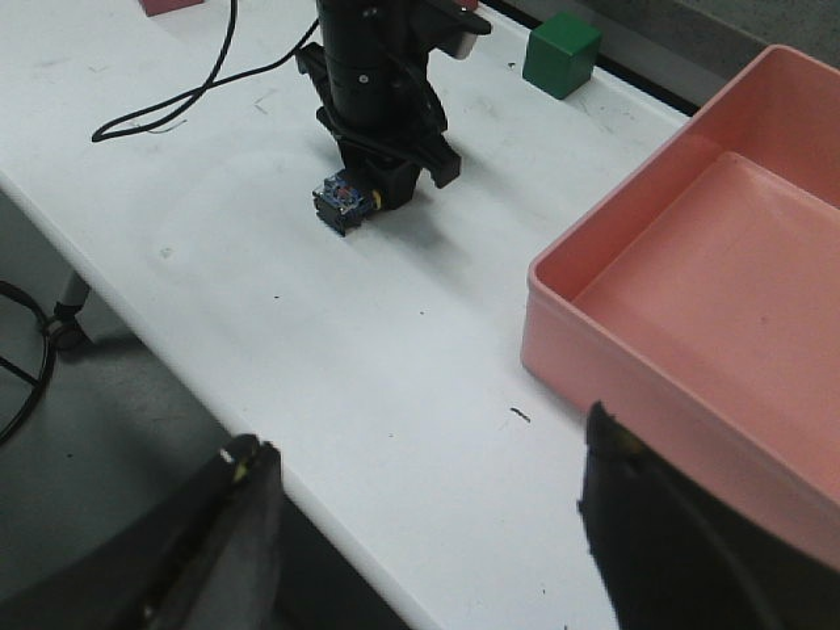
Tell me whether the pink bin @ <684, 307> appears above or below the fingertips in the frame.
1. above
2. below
1
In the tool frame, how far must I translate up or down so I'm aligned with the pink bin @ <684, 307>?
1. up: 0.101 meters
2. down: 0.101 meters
2
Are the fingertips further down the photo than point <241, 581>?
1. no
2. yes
1
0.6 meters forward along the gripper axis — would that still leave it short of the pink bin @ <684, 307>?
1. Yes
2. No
2
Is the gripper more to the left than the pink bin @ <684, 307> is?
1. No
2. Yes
2
